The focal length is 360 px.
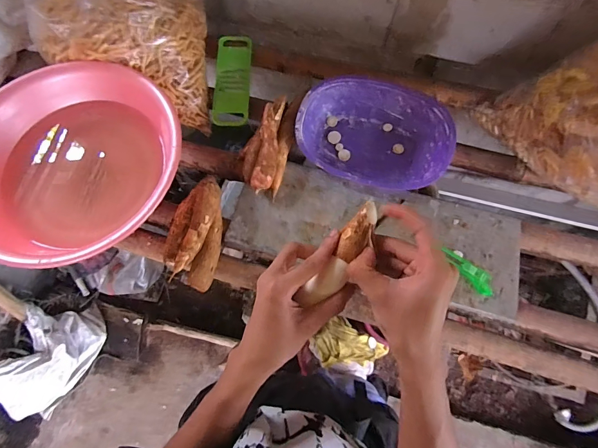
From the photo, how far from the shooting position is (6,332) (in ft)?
4.03

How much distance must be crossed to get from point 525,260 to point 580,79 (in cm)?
103.8

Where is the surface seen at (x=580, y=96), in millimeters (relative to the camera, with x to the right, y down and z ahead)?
(479, -218, 660)

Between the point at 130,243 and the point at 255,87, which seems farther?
the point at 255,87

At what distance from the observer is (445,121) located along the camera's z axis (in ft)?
2.43

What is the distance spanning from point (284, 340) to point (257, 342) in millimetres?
28

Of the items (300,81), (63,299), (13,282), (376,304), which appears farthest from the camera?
(63,299)

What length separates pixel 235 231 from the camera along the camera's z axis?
2.276ft

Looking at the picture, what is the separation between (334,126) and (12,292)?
1347 mm

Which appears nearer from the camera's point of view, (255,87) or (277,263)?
(277,263)

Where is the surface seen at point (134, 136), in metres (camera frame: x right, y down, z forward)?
(-0.351, -0.185, 0.746)

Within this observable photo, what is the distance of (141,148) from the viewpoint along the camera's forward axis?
742mm

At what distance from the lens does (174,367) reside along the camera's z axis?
4.738 ft

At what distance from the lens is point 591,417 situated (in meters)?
1.27

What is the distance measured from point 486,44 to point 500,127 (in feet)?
0.72

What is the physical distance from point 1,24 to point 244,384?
2.910ft

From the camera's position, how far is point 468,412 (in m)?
1.51

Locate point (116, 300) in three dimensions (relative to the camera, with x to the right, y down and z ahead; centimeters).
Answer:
(-78.6, 32.8, 150.4)

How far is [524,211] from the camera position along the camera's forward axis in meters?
1.35

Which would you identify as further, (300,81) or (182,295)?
(182,295)

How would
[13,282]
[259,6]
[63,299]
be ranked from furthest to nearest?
[63,299] > [13,282] > [259,6]

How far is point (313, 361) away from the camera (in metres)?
1.14

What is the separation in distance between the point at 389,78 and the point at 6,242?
890 mm
